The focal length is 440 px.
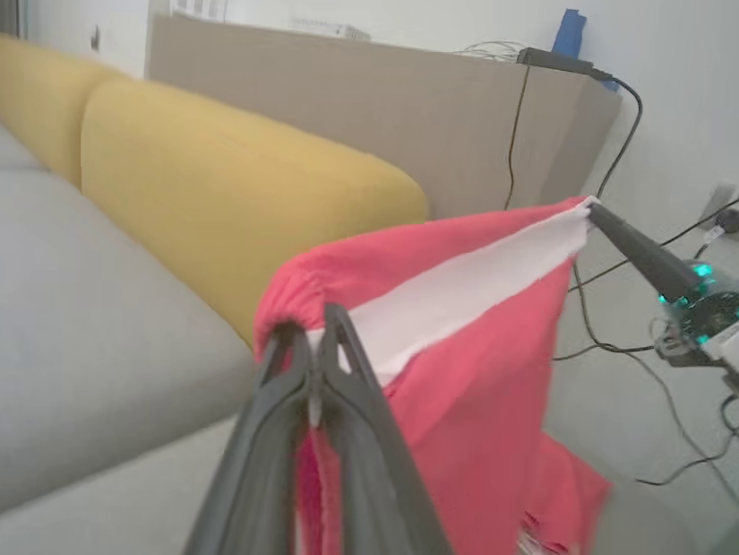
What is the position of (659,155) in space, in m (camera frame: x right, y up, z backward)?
(0.528, 0.224, -0.865)

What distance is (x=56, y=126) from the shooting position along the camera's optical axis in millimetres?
1318

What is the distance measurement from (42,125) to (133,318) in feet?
4.01

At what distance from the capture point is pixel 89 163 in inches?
47.49

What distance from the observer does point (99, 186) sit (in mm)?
1183

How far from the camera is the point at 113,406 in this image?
1.791 ft

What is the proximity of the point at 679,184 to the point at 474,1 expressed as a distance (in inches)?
23.18

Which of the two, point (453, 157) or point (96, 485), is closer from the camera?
point (96, 485)

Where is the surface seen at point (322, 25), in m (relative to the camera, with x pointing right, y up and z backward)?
(-0.144, 0.761, -1.308)

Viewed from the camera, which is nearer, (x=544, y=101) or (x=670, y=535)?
(x=670, y=535)

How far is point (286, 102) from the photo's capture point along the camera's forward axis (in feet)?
3.67

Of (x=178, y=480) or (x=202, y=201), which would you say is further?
(x=202, y=201)

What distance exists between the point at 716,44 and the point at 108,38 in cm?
197.6

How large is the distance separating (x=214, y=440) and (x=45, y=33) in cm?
266.2

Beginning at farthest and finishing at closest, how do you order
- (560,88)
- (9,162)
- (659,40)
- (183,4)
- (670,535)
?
(183,4), (9,162), (659,40), (560,88), (670,535)

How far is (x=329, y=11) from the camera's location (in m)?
1.29

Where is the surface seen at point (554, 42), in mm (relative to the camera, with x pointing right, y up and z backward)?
(356, 456, -892)

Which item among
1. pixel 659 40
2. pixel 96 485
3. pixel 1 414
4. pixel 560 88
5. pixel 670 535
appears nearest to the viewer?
pixel 96 485

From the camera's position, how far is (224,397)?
68.4 cm

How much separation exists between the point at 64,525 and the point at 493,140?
831mm

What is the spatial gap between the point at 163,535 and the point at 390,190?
0.60m

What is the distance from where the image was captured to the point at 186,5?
152.9 cm

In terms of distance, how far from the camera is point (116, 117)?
1077 mm
